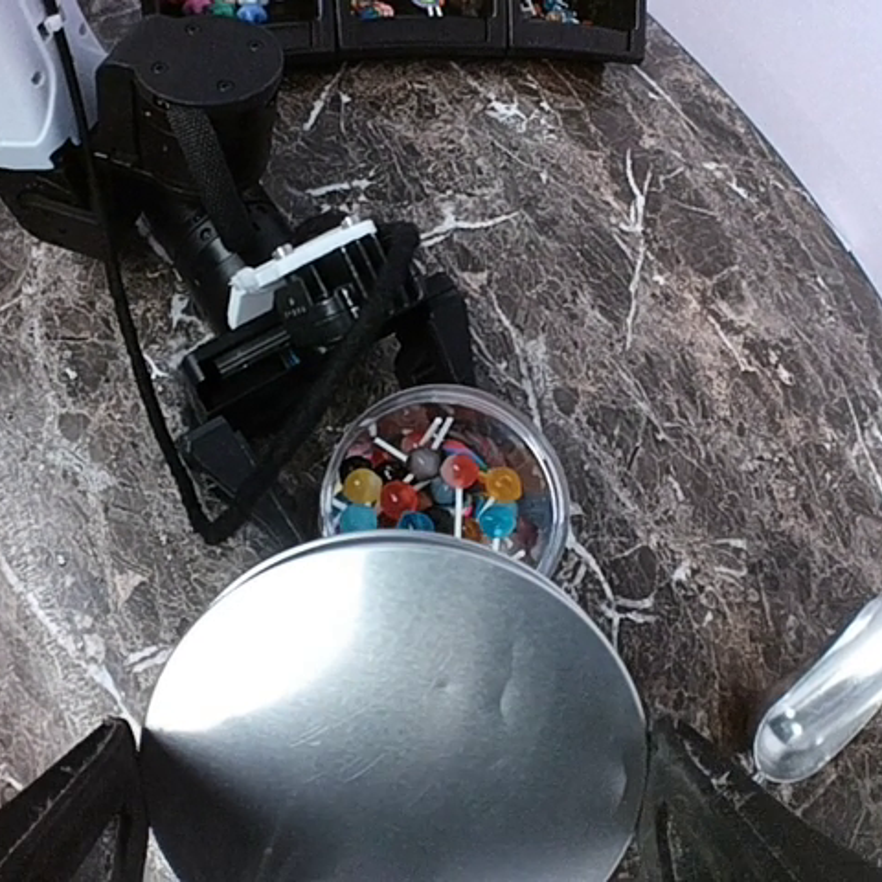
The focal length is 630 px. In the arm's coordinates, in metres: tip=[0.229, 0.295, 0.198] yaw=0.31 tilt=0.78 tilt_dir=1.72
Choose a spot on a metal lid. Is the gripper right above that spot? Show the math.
Metal lid: at (392, 706)
Spot straight below the gripper: (391, 761)
Offset right in the image ~ -0.001 m
Offset up in the image ~ 0.010 m
Image right, in the arm's axes = (cos(yaw), sin(yaw)) = (cos(0.31), sin(0.31)) = (0.952, 0.305)
Image up, in the arm's axes = (-sin(yaw), cos(yaw)) = (-0.305, 0.952)
Move = offset right * image right + offset up * image up = -0.001 * (0.952, 0.305) + 0.010 * (-0.305, 0.952) = (-0.004, 0.009) m
Goal = tip + move = (0.229, 0.295) + (-0.004, 0.009) = (0.225, 0.304) m
Length of the move = sqrt((-0.004)**2 + 0.009**2) = 0.010 m
Lined up (within 0.02 m)? 0.010 < 0.02, so yes
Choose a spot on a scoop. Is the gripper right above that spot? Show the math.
Scoop: at (836, 693)
Spot straight below the gripper: (391, 761)
Offset right in the image ~ 0.254 m
Offset up in the image ~ -0.025 m (measured in the arm's xy plane; from this camera angle, the point appears above the landing spot)
Image right, in the arm's axes = (cos(yaw), sin(yaw)) = (cos(0.31), sin(0.31)) = (0.952, 0.305)
Image up, in the arm's axes = (-sin(yaw), cos(yaw)) = (-0.305, 0.952)
Move = offset right * image right + offset up * image up = 0.254 * (0.952, 0.305) + (-0.025) * (-0.305, 0.952) = (0.249, 0.054) m
Goal = tip + move = (0.229, 0.295) + (0.249, 0.054) = (0.478, 0.349) m
Length of the move = sqrt(0.249**2 + 0.054**2) = 0.255 m
Lined up (within 0.02 m)? 0.255 >= 0.02, so no
